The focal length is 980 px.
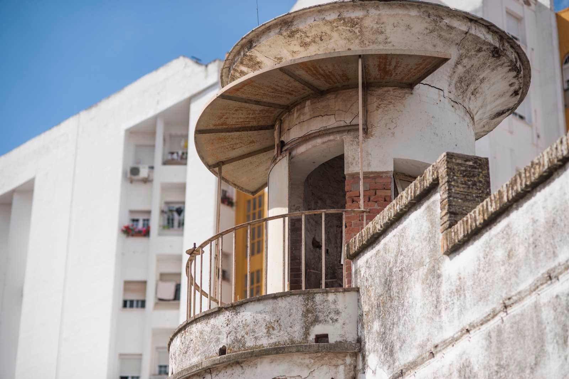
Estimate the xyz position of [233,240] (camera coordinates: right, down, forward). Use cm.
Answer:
(-56, 55, 1073)

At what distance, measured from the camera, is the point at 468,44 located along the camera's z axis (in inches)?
473

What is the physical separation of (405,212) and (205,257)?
1149 inches

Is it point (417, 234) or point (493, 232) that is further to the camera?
point (417, 234)

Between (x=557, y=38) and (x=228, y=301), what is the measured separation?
18.7 meters

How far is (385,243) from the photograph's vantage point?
9.13 meters

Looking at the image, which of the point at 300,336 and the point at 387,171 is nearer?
the point at 300,336

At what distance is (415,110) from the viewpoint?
1184cm

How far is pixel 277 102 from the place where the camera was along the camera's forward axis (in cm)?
1245

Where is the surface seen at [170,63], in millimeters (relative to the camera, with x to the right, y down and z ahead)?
(-5263, -5813, 45156)

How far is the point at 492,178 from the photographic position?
116 feet

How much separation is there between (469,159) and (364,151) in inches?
146

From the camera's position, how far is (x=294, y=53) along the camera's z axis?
12625 mm

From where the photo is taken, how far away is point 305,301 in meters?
9.80

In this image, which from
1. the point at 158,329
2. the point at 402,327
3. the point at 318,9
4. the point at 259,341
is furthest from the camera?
the point at 158,329

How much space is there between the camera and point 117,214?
145 ft

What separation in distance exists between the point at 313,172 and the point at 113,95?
34.7 metres

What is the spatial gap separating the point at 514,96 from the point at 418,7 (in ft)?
7.89

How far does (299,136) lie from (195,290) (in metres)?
2.34

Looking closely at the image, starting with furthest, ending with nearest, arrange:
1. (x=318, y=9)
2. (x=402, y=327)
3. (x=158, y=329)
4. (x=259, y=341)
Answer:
1. (x=158, y=329)
2. (x=318, y=9)
3. (x=259, y=341)
4. (x=402, y=327)

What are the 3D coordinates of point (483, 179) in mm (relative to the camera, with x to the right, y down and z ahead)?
(1600, -80, 7863)

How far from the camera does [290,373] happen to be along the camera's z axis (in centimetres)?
966

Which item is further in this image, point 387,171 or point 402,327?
point 387,171
